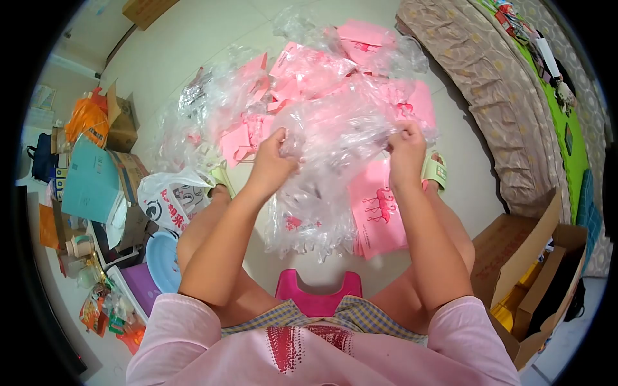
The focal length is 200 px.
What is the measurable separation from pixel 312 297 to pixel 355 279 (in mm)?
218

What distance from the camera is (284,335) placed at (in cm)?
20.3

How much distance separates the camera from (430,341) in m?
0.182

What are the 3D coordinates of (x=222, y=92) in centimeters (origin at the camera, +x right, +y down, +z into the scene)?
(-35.4, -37.2, 59.9)

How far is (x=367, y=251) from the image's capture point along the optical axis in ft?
2.350

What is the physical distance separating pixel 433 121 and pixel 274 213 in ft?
2.509

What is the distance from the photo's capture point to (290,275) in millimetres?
696

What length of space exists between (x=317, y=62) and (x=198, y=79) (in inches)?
23.12

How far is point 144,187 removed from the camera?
586mm

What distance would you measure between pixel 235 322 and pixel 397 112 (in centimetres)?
85.0

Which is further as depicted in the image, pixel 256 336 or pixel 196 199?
pixel 196 199

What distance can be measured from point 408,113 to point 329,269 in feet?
2.345

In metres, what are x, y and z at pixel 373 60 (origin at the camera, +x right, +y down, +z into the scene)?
(0.215, -0.523, 0.630)

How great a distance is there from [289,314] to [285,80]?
2.393 ft

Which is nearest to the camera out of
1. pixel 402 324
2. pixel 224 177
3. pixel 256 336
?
pixel 256 336

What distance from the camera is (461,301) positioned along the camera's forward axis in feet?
0.639

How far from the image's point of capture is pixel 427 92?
0.713 metres

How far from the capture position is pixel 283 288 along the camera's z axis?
2.076 ft

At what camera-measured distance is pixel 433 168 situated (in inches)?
25.94

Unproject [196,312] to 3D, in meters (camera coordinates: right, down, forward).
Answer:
(-0.167, 0.163, 0.193)

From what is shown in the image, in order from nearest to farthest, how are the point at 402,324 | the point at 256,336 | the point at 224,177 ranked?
the point at 256,336 < the point at 402,324 < the point at 224,177

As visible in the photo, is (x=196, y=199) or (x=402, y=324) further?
(x=196, y=199)
